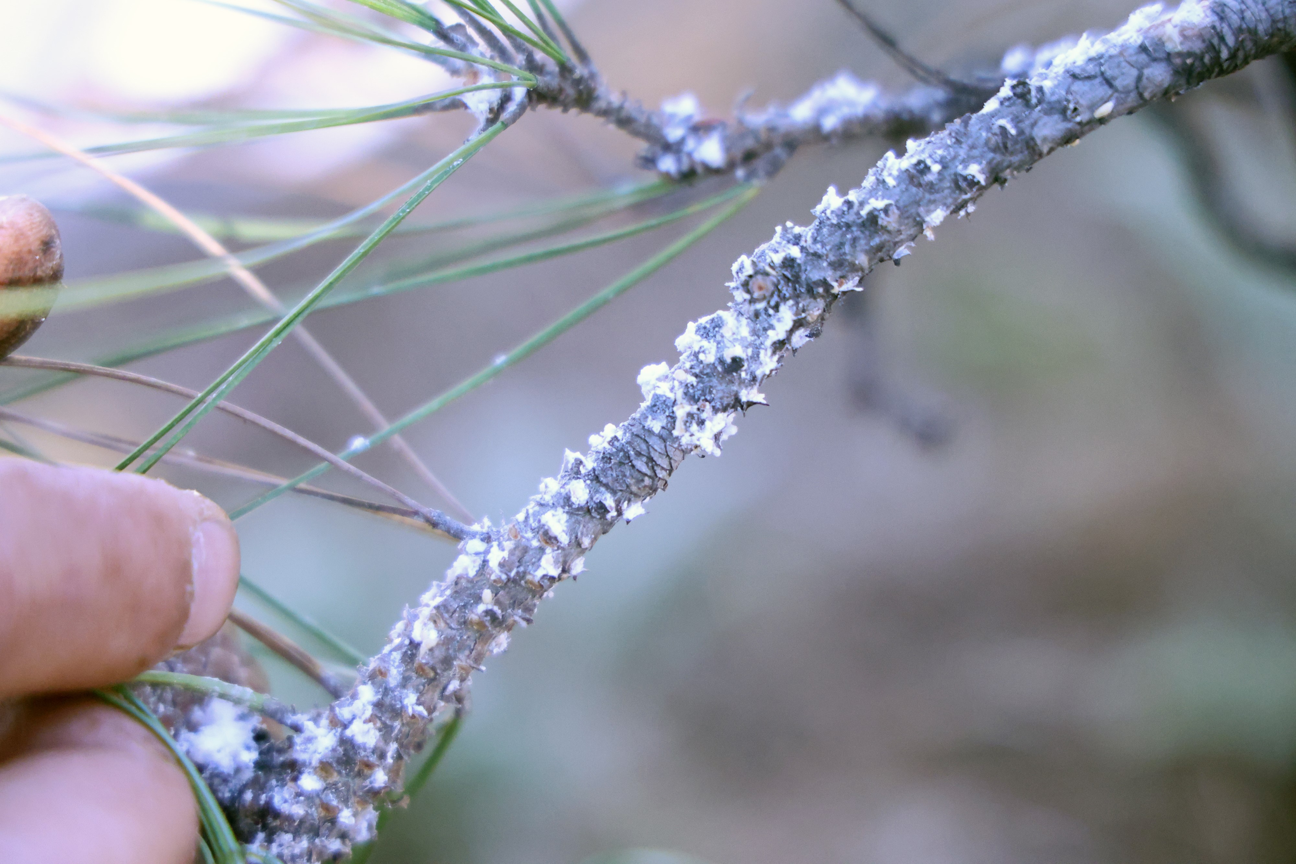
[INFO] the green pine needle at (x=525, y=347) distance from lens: 7.0 centimetres.
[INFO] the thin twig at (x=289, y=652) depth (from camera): 7.4 centimetres.
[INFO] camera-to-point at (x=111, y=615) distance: 4.9 centimetres.
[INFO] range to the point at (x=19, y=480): 4.6 centimetres.
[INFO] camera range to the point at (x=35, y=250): 5.0 centimetres.
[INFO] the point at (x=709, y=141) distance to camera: 8.1 centimetres.
